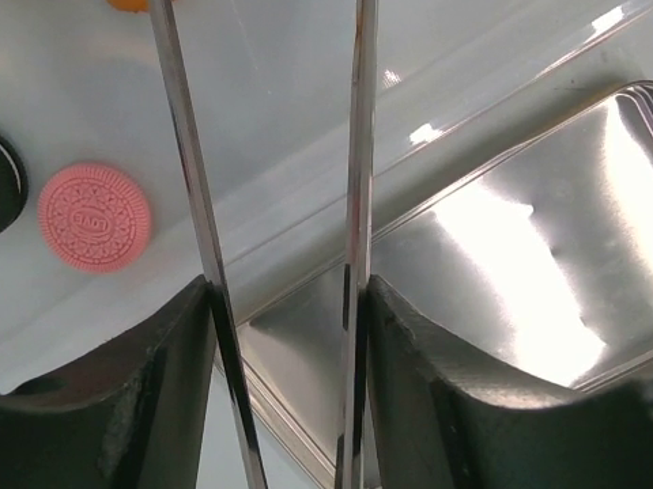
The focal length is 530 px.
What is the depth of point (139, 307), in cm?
22.6
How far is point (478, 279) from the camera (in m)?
0.21
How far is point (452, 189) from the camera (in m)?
0.20
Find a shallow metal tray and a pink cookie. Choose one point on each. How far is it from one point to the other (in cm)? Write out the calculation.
Shallow metal tray: at (572, 257), depth ≈ 20.7 cm
Pink cookie: at (94, 212), depth ≈ 20.3 cm
Difference across the image ≈ 18.6 cm
Depth difference = 20.7 − 20.3 = 0.4 cm
Straight-line distance = √(difference across the image² + depth difference²) = √(18.6² + 0.4²) = 18.6 cm
